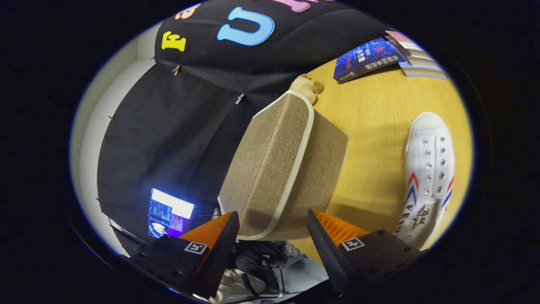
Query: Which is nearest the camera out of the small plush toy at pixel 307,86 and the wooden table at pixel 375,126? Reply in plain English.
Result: Should be the wooden table.
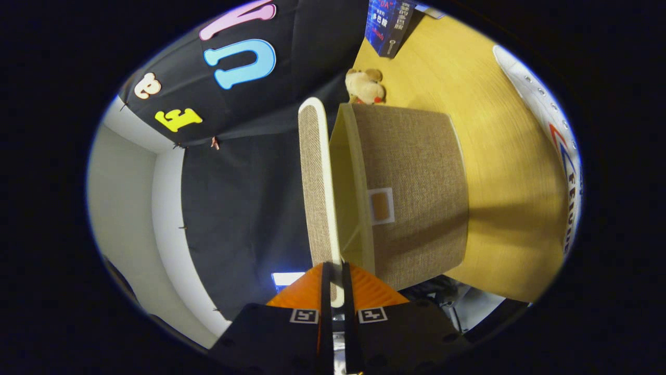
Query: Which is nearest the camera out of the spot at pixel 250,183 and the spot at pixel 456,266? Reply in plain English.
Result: Should be the spot at pixel 456,266.
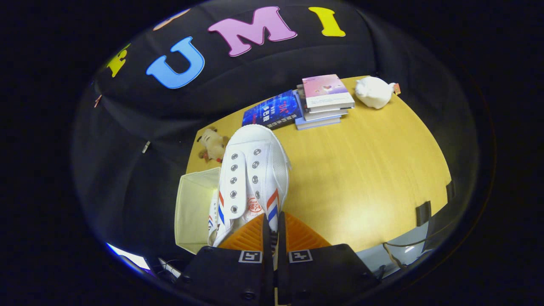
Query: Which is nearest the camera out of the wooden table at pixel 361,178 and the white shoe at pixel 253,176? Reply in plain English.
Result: Should be the white shoe.
